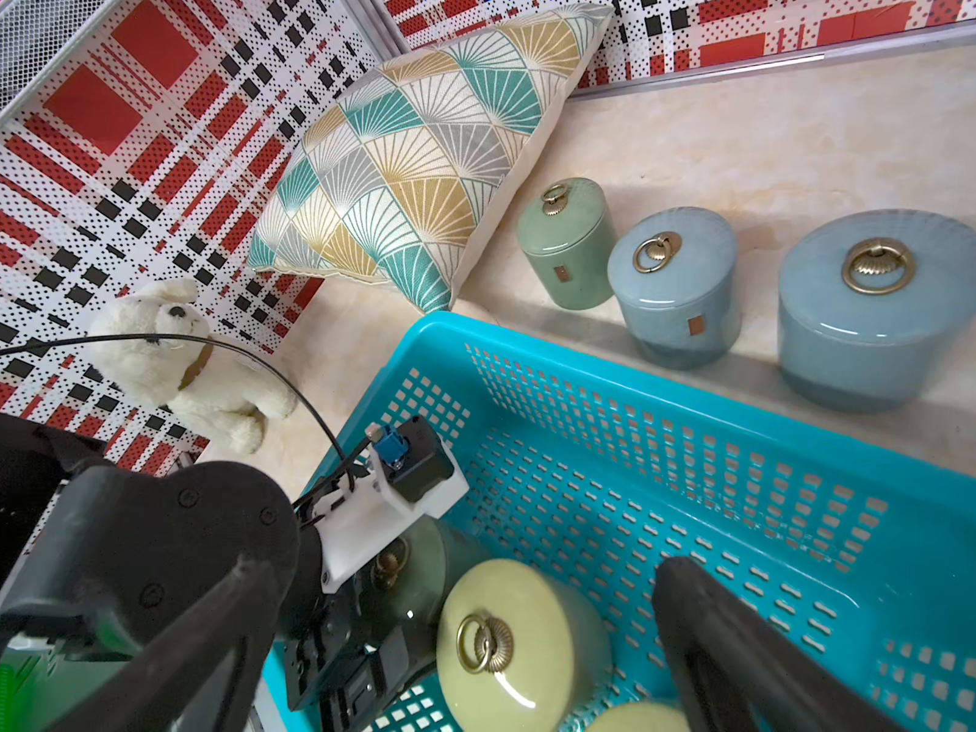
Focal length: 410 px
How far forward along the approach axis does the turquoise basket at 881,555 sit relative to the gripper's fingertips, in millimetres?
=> ~68 mm
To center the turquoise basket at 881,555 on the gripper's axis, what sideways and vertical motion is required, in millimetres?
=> 191 mm to the right / 69 mm down
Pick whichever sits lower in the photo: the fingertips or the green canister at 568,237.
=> the fingertips
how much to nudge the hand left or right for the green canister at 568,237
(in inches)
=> 3.4 in to the right
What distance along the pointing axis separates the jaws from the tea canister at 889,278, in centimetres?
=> ~13.5 cm
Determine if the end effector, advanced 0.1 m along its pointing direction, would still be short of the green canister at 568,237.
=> yes
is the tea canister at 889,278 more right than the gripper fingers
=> yes
